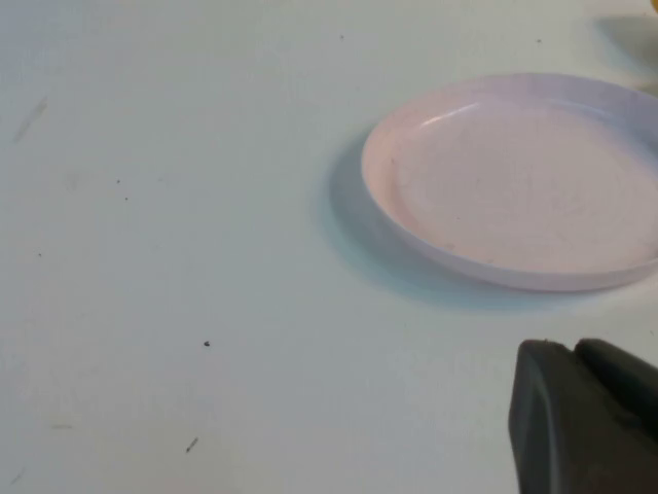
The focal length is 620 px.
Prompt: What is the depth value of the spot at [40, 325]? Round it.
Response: Around 30 cm.

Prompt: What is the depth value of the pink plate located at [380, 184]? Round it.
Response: Around 34 cm.

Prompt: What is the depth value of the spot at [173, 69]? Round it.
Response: Around 48 cm.

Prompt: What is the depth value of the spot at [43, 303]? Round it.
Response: Around 31 cm.

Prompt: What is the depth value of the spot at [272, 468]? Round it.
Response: Around 23 cm.

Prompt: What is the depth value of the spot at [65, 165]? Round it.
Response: Around 39 cm.

